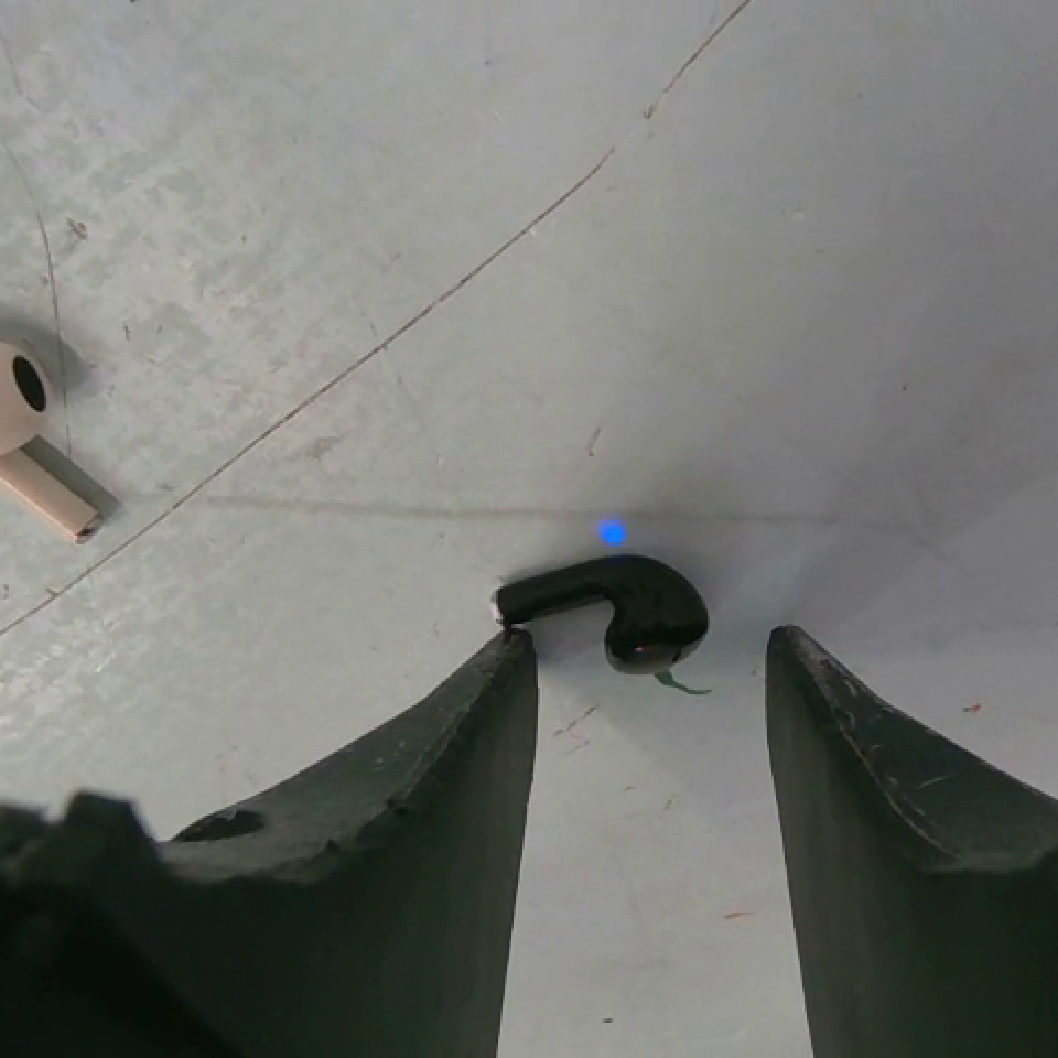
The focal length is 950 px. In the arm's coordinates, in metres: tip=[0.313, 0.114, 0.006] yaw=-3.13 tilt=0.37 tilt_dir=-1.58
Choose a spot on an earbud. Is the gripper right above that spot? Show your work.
Earbud: pixel (660, 616)
Spot straight below the gripper: (646, 644)
Error right in the image ≈ 0.002 m
Error up in the image ≈ 0.006 m
Image right, in the arm's axes = (cos(yaw), sin(yaw)) = (cos(-3.13), sin(-3.13)) = (-1.000, -0.012)
Image up, in the arm's axes = (-sin(yaw), cos(yaw)) = (0.012, -1.000)
Move = error right × image right + error up × image up = 0.002 × (-1.000, -0.012) + 0.006 × (0.012, -1.000) = (-0.002, -0.006) m
Target = tip + move = (0.313, 0.114) + (-0.002, -0.006) = (0.311, 0.108) m
Length of the move = √((-0.002)² + (-0.006)²) = 0.006 m
Lined up (within 0.02 m)? 0.006 < 0.02, so yes
